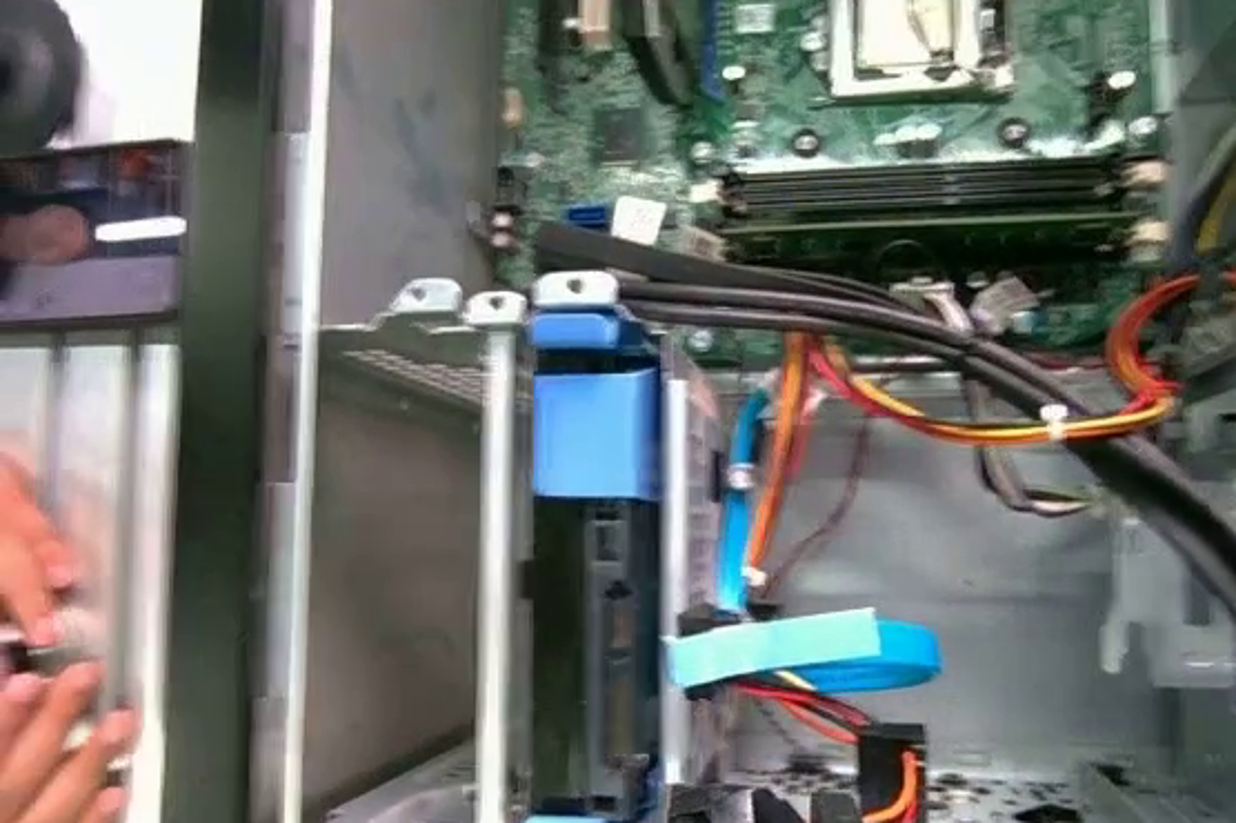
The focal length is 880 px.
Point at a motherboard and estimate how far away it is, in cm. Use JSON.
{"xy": [896, 112], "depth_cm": 32.1}
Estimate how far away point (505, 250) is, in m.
0.337
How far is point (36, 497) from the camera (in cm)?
38.4
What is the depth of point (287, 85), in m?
0.189
